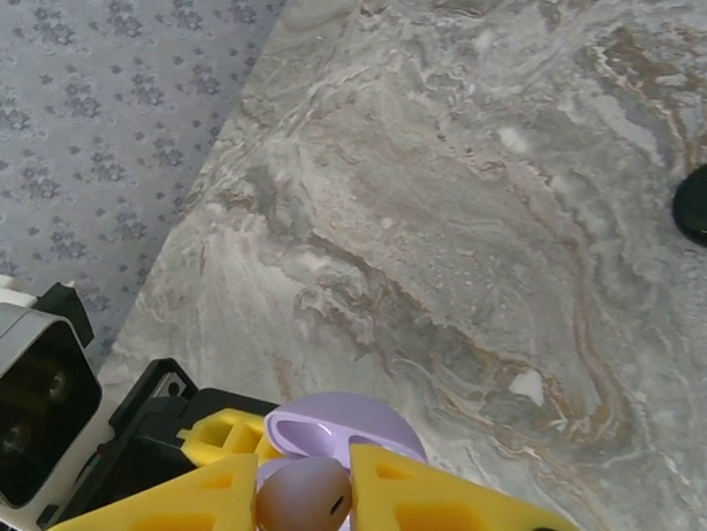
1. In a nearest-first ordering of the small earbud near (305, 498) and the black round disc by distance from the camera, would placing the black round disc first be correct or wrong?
Wrong.
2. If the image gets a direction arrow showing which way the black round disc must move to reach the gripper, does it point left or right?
Left.
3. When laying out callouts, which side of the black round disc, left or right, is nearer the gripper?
Left.
